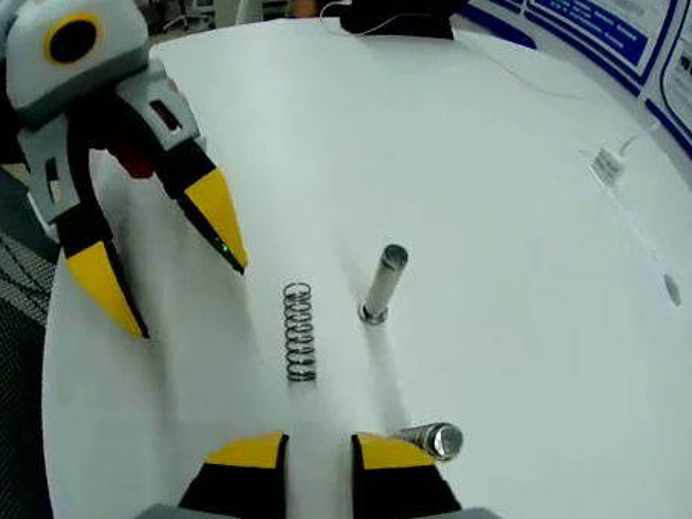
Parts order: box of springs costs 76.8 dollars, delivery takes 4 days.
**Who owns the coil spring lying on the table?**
Can't tell from the photo.

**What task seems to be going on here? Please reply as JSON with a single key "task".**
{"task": "fitting springs onto metal pins with robot grippers"}

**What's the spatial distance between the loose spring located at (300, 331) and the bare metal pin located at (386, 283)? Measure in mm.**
My estimate is 58 mm.

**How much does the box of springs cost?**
The box of springs costs 76.8 dollars.

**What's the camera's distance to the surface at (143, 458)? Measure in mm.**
Somewhere near 121 mm.

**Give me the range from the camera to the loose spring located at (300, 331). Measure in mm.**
Roughly 172 mm from the viewpoint.

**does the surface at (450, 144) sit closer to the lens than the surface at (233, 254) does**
no

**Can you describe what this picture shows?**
Two robot grippers with yellow-and-black fingertips are at a white table holding a loose coil spring, an upright metal pin and another metal cylinder that seems to have a coil around it.

